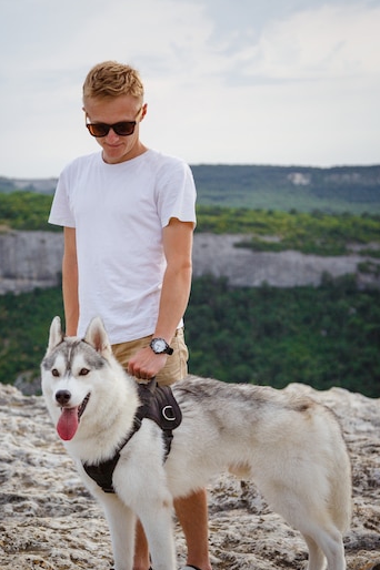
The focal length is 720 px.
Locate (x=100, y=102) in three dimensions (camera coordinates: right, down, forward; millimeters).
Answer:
(-445, -908, 3593)

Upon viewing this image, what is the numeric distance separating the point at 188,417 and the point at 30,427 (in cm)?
431

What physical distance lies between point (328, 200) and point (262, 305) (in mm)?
20276

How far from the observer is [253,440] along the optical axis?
12.1 ft

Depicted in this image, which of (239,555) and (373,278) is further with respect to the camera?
(373,278)

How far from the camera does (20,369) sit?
45.6 metres

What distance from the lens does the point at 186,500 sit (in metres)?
3.90

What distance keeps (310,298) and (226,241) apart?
7.57 meters

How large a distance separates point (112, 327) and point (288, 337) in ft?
154

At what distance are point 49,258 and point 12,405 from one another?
4754 cm

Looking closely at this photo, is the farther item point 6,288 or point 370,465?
point 6,288

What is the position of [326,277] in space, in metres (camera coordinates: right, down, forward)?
(10.04, -0.53, 53.38)

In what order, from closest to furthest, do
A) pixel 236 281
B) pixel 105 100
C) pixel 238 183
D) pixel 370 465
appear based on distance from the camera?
pixel 105 100, pixel 370 465, pixel 236 281, pixel 238 183

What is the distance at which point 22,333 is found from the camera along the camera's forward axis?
49.9m

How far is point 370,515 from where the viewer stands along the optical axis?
16.2 ft

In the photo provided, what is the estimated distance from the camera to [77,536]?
15.7 feet

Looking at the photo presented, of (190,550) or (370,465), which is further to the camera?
(370,465)

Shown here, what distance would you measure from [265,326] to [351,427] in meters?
43.3

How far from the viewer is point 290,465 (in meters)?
3.71

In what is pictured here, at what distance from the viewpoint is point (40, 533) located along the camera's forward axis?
461cm

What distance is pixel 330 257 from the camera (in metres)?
53.8

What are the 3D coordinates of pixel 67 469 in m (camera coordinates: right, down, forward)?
(-1.11, 1.67, 6.46)

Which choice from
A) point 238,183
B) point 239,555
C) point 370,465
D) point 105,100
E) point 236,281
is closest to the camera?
point 105,100
